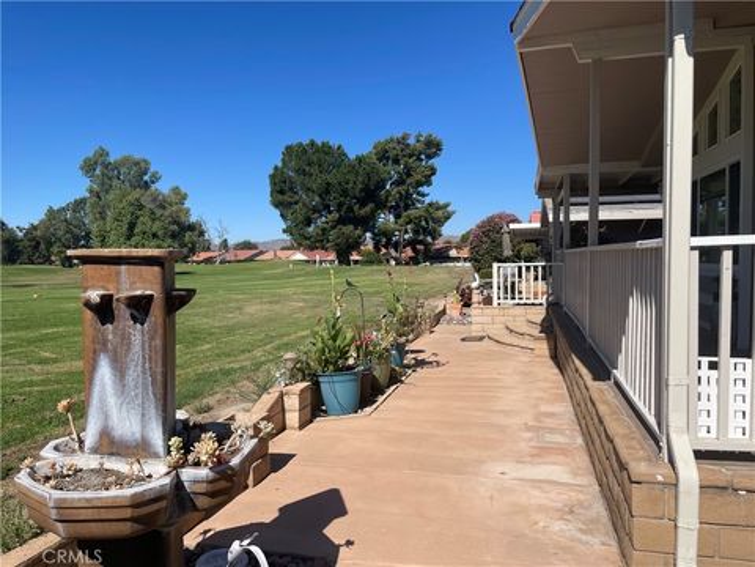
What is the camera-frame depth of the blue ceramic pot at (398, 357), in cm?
880.1
